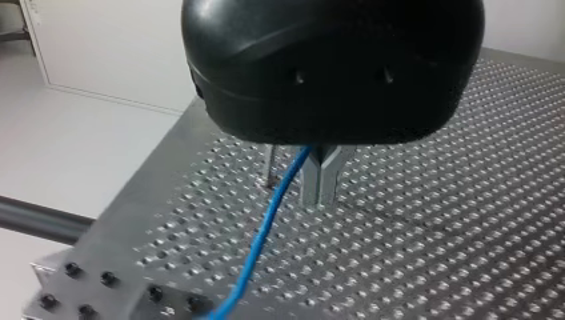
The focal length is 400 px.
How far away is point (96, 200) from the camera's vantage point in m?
1.270

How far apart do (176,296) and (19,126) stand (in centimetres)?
148.8

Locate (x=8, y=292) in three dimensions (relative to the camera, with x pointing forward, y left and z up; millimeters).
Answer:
(1035, 709, -316)

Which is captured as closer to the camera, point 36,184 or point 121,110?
point 36,184

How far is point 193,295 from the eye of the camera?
0.317 meters

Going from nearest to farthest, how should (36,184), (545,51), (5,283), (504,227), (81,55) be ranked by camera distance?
(504,227)
(5,283)
(545,51)
(36,184)
(81,55)

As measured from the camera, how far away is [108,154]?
1.428 meters

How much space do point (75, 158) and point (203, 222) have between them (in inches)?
47.37

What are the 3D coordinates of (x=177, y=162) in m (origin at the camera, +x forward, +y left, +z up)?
(0.438, 0.117, 0.008)

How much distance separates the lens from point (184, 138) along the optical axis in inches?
18.55

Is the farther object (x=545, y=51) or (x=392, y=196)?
(x=545, y=51)

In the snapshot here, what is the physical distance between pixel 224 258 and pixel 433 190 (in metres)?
0.247

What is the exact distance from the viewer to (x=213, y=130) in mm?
490

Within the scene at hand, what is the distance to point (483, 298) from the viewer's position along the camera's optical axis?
358 millimetres

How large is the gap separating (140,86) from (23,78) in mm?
566

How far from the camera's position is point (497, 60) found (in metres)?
0.748

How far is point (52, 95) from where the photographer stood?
164.3 cm

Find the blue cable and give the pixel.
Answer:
[267,227]
